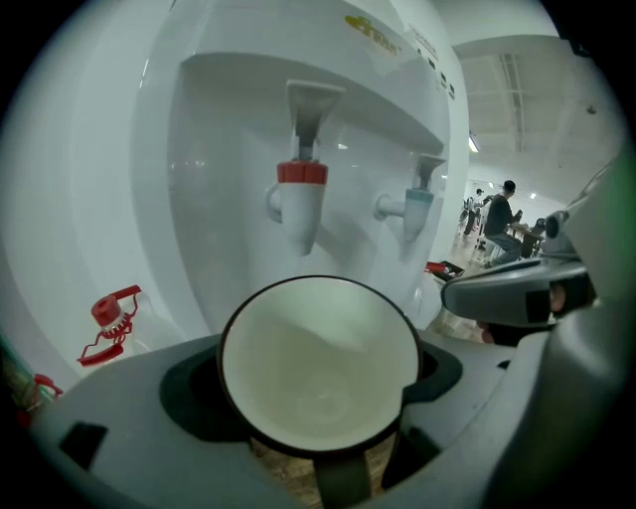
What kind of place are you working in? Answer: A large indoor room with white walls
depth of the red tap seen at (300, 204) Answer: Approx. 6.0 centimetres.
What's the depth of the blue tap seen at (416, 212) in this frame? Answer: Approx. 11.1 centimetres.
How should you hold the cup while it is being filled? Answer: Keep it upright and steady under the tap, with a firm but gentle grip, so nothing spills.
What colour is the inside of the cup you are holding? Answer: White
